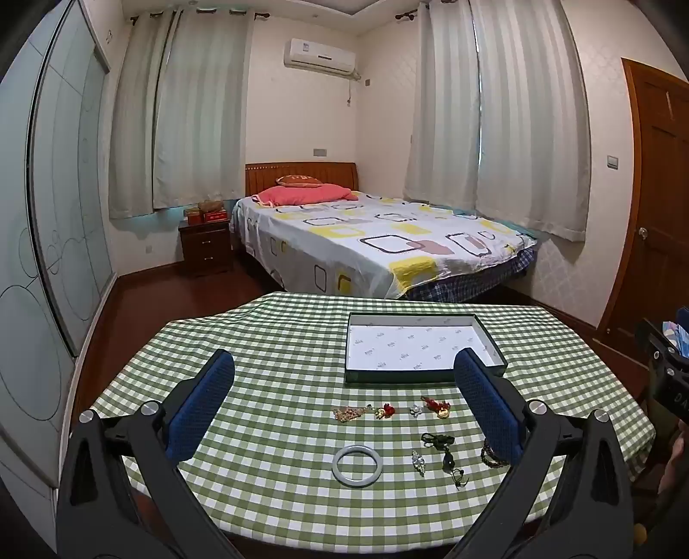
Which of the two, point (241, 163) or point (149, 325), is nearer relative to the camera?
point (149, 325)

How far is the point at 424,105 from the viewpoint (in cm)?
198.0

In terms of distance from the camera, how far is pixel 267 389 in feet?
1.454

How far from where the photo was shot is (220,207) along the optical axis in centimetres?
211.7

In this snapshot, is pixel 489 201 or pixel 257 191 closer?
pixel 489 201

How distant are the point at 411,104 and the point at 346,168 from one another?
1.119m

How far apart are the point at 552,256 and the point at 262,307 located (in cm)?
188.8

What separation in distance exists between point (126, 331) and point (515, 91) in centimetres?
320.1

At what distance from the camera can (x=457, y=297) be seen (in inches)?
42.95

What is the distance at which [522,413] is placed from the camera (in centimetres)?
6.3

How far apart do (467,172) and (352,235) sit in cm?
131.8

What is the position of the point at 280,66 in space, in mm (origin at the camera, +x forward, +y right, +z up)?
(2141, -701, 2286)

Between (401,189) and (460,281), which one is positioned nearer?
(460,281)

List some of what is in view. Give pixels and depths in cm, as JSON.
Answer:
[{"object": "shallow box", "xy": [420, 318], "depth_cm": 64.3}, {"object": "desk", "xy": [267, 344], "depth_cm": 56.7}]

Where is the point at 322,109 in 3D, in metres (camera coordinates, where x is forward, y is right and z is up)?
(2.624, -0.256, 1.948)

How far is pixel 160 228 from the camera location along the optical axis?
2.058 meters

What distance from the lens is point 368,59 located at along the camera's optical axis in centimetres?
242.9

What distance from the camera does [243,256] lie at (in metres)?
2.580
